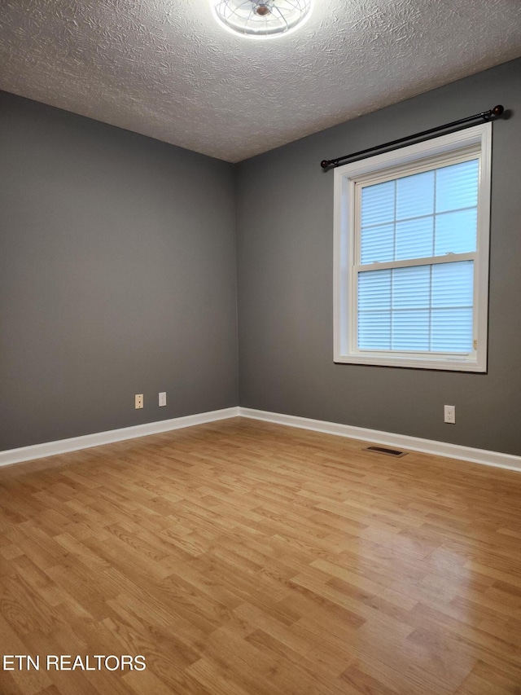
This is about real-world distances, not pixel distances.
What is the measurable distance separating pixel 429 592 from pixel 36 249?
308cm

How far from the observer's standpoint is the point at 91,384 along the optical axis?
3486 millimetres

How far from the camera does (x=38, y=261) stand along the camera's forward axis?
10.5 feet

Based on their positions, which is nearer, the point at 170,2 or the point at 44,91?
the point at 170,2

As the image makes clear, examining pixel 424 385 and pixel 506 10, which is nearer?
pixel 506 10

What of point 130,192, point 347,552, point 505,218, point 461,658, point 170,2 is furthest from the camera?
point 130,192

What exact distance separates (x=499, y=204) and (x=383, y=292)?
102 centimetres

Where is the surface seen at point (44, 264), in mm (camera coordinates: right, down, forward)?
(-1527, -587, 3217)

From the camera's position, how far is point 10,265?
3.06 metres

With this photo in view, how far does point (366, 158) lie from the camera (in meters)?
3.49

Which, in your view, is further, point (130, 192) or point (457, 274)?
point (130, 192)

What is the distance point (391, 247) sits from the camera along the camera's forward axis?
3.53 meters

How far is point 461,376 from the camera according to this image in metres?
3.06

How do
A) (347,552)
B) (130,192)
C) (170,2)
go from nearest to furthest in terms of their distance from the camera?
(347,552) → (170,2) → (130,192)

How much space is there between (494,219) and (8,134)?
3.22m

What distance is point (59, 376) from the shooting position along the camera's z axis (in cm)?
331

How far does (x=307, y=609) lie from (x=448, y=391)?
6.81ft

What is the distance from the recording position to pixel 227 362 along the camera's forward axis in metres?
4.50

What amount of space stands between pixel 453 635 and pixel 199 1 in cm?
277

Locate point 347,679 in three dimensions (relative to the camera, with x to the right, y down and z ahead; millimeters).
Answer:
(225, 859, 1181)

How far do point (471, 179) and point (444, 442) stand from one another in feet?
5.91

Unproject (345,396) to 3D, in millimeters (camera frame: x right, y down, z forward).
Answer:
(697, 400, 3729)

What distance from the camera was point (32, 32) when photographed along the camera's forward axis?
2377 millimetres
